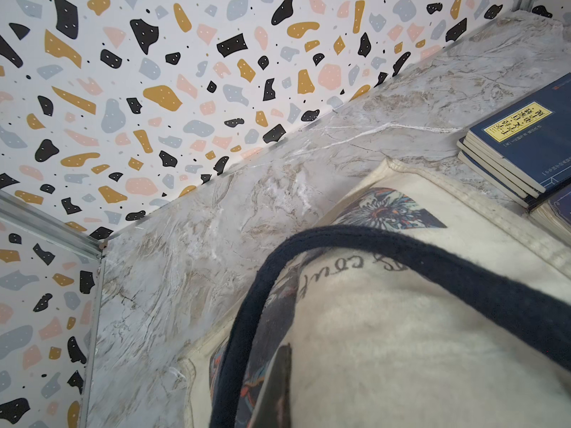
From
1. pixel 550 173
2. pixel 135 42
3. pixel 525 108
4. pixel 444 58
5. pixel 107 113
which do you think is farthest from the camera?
pixel 444 58

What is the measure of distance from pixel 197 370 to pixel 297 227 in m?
0.259

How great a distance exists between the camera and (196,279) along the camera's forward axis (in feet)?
1.499

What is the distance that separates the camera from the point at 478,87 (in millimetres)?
470

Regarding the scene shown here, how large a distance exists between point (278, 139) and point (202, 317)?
1.368 feet

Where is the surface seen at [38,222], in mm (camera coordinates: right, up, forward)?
(-509, -16, 526)

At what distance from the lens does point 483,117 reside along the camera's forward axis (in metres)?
0.428

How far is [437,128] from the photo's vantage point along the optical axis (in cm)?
45.2

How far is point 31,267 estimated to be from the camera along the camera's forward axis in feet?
1.633

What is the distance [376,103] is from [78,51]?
21.41 inches

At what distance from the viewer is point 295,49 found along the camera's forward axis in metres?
0.496

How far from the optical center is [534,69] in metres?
0.447

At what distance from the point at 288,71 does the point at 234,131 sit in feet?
0.553

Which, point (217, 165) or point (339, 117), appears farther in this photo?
point (217, 165)

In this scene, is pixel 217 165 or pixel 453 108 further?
pixel 217 165

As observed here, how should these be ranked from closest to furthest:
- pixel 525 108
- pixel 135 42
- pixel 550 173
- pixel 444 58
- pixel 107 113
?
pixel 550 173 < pixel 525 108 < pixel 135 42 < pixel 107 113 < pixel 444 58

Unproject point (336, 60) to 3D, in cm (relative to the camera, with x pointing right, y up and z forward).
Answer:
(11.3, 31.6, 53.6)

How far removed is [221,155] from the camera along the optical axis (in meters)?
0.597

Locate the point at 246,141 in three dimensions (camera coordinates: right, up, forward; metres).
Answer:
(-0.094, 0.164, 0.595)

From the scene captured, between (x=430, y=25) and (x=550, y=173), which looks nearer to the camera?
(x=550, y=173)

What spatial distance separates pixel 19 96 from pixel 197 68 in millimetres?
271

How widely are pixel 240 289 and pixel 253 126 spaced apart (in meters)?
0.352

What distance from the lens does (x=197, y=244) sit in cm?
50.1
